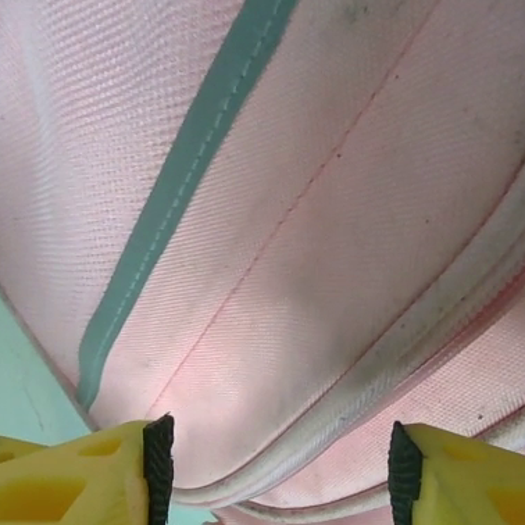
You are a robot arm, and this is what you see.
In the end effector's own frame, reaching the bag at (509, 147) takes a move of 1.6 inches right, 1.8 inches up and 1.2 inches forward.
